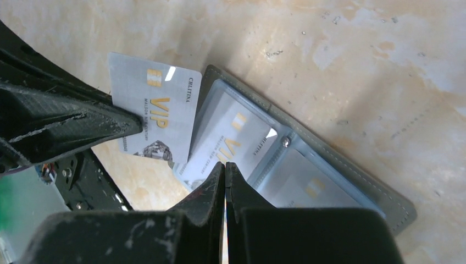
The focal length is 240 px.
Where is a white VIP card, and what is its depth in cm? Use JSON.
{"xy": [156, 87], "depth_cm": 14.6}
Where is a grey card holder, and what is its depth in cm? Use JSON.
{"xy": [303, 176], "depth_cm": 14.4}
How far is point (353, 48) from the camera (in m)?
0.13
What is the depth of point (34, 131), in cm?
14.9
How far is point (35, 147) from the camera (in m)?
0.16
